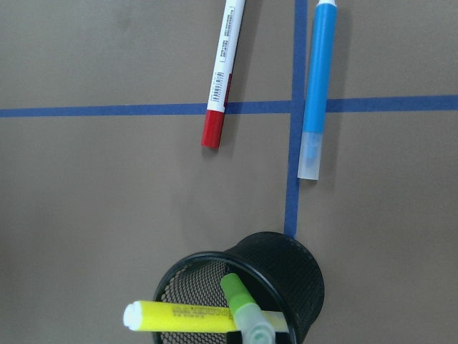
1. Does the red cap at 213,117 surpass 0.03 m in width?
no
2. how long is the red cap at 213,117 actually, not in the image
0.030 m
